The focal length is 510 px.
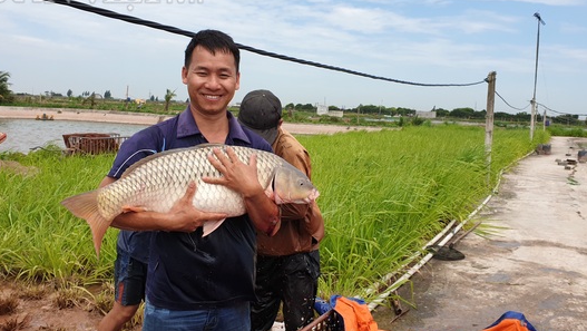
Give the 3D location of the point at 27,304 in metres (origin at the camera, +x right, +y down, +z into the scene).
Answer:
(-1.77, 0.92, 3.47)

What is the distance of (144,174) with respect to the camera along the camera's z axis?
148cm

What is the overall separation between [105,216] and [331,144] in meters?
11.1

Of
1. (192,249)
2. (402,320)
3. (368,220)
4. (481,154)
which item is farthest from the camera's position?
(481,154)

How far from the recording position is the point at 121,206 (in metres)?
1.46

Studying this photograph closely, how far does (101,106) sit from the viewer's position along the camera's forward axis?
2571 inches

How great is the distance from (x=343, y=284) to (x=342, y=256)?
28 cm

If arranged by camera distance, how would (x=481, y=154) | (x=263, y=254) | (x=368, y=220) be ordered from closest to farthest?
1. (x=263, y=254)
2. (x=368, y=220)
3. (x=481, y=154)

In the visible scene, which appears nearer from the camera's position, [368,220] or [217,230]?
[217,230]

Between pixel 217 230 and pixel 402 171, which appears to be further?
pixel 402 171

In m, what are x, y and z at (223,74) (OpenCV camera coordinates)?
(-0.22, -0.29, 1.62)

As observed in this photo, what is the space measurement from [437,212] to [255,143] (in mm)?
4193

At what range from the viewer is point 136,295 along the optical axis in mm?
2296

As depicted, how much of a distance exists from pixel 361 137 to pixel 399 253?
1113 cm

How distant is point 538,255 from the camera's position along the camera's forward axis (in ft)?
17.0

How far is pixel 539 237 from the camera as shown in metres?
5.94

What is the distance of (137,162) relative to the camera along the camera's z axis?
1.50 metres

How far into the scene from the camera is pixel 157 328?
156 cm

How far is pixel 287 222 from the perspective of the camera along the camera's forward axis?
2.28 metres

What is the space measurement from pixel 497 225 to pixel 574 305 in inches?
101

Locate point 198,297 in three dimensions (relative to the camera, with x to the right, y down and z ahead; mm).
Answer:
(-283, 394, 1546)

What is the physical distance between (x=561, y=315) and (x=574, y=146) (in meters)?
24.6

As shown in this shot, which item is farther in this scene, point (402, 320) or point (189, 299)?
point (402, 320)
